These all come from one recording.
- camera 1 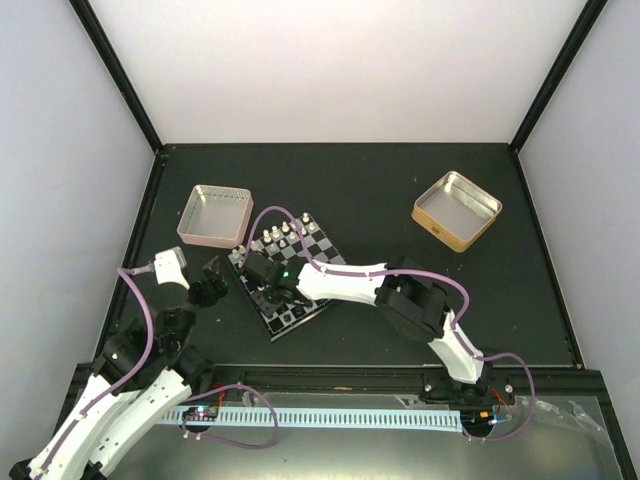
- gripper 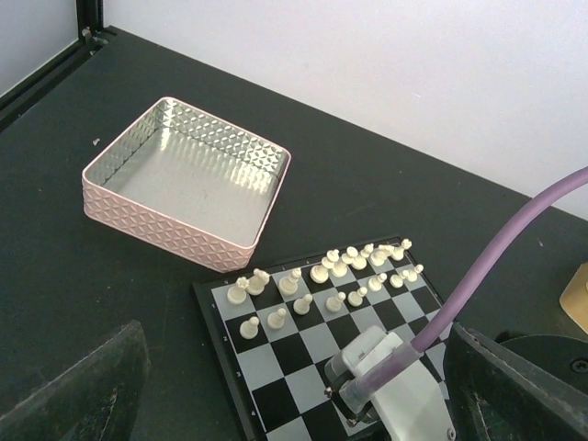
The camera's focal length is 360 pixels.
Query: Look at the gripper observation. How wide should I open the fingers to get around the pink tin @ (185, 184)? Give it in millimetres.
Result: 184 mm
